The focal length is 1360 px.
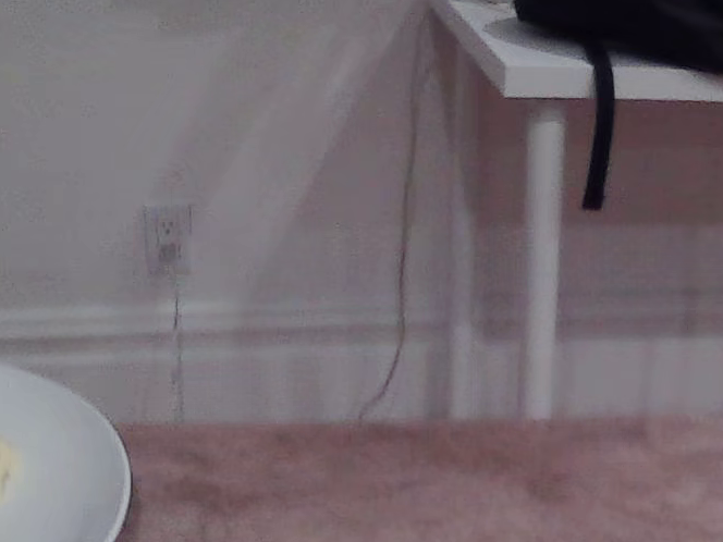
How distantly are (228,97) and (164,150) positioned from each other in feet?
0.391

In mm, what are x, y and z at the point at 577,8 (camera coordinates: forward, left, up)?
(1269, -203, 256)

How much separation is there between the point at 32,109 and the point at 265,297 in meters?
0.448

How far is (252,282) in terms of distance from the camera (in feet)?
6.374

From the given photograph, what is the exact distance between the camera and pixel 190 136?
1.864m

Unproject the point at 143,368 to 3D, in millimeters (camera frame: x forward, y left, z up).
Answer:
(1991, 333, -142)

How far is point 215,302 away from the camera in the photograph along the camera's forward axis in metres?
1.955

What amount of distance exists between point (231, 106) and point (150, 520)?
137.8 cm

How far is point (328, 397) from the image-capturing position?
6.592ft

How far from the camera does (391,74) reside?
183.8 centimetres

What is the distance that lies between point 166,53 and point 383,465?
1349mm

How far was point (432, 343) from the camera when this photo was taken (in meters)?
1.980

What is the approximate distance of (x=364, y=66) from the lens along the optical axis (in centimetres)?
183.2

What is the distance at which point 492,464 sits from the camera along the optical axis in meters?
0.565

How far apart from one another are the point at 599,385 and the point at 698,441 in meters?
1.433

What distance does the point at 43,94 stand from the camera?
72.33 inches

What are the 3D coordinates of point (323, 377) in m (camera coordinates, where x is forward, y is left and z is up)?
(1.997, 0.057, -0.157)

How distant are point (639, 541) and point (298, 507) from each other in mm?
135
